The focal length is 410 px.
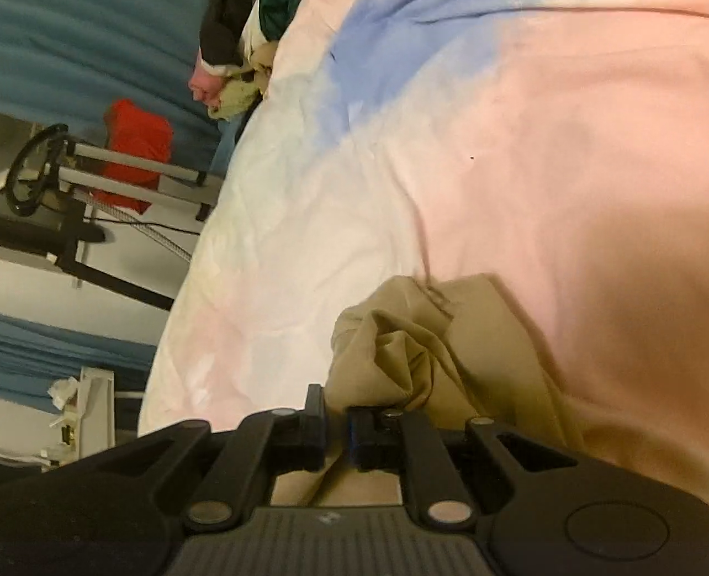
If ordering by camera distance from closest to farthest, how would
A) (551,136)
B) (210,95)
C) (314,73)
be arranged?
(551,136)
(314,73)
(210,95)

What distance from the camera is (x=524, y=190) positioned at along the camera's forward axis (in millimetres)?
166

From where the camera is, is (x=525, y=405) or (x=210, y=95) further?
(x=210, y=95)

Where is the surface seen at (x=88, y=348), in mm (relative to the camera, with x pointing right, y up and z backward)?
(-1144, -256, -1493)

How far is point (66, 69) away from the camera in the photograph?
3.069 ft

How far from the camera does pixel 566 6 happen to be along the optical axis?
0.15 meters

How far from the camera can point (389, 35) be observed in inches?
10.46

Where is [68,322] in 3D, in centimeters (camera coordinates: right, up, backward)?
(-124.9, -14.6, -148.3)

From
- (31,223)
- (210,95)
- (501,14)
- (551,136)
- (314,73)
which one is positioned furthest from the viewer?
(31,223)

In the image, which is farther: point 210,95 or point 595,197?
point 210,95

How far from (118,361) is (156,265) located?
0.48 m

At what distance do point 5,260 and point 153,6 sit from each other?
1144mm

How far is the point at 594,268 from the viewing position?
13.3 centimetres

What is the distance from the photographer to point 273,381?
300 mm

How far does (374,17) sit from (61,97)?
1257 mm

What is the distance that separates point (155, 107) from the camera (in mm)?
1150

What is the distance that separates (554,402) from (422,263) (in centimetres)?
10.2

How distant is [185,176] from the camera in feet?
3.47

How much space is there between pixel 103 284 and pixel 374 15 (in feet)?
3.29

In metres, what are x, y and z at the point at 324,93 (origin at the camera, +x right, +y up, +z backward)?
(-0.023, 0.163, -0.317)

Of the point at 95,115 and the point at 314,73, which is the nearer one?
the point at 314,73

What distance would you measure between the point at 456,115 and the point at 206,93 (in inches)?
42.39

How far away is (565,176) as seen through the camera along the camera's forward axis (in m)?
0.15
